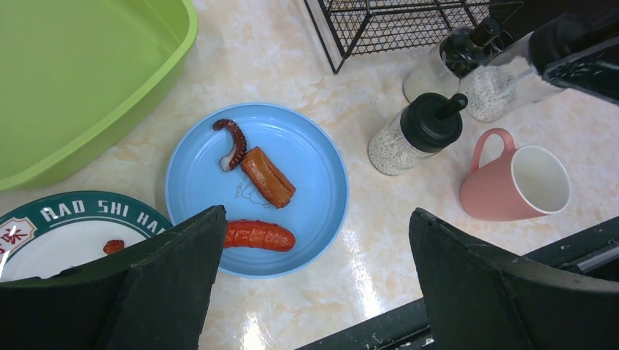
> Sweeping sideways from the photo's centre, which direction gets you to the edge without ever passing the pink mug at (x=517, y=189), right or left?
A. right B. left
B
> If the image were mirrored left-to-right, which side would the black-lidded jar at (x=424, y=129) be on relative to the pink mug at (x=517, y=189), right or left?
A. left B. right
B
> If I put my fingers on the right side of the sausage at (x=252, y=233), from the camera's view, are they between the sausage at (x=252, y=233) and the black-lidded jar at (x=424, y=129)?
A. no B. yes
B
> If a loop walks image rows from top to bottom, which of the pink mug at (x=517, y=189) or the black-lidded jar at (x=424, y=129) does it hit first?
A. the pink mug B. the black-lidded jar
B
